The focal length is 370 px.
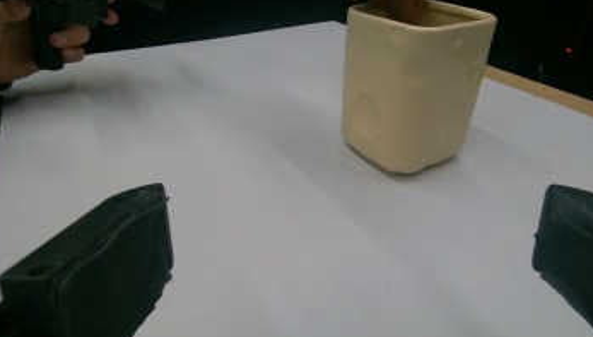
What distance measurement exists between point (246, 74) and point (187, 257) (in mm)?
296

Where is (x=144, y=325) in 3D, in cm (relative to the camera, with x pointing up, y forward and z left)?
(-7.5, 18.0, 7.2)

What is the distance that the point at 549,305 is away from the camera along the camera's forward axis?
17.8 cm

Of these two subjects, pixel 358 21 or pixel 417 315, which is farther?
pixel 358 21

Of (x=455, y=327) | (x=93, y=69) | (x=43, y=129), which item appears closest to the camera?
(x=455, y=327)

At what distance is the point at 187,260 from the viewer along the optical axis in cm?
21.4

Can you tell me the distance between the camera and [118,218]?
7.4 centimetres

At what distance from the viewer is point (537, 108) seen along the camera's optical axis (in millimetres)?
372

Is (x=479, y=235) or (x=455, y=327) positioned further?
(x=479, y=235)

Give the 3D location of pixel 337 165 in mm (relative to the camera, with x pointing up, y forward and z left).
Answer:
(3, 292, -33)

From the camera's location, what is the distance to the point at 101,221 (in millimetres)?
73

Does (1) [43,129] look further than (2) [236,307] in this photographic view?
Yes

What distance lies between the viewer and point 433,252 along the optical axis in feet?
0.693

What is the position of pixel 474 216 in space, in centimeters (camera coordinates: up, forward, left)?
(-3.1, 23.7, -11.7)

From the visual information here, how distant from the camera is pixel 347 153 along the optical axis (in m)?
0.306

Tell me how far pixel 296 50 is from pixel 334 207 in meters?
0.350

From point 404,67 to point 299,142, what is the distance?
0.121 m

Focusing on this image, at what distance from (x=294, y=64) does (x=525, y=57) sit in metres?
1.464

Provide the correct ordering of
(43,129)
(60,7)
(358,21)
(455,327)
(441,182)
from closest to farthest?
1. (455,327)
2. (358,21)
3. (441,182)
4. (60,7)
5. (43,129)

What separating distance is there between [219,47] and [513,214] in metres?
0.455

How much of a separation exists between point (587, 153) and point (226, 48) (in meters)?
0.451

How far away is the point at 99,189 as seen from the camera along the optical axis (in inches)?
10.84

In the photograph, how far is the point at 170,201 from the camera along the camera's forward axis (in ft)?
0.855
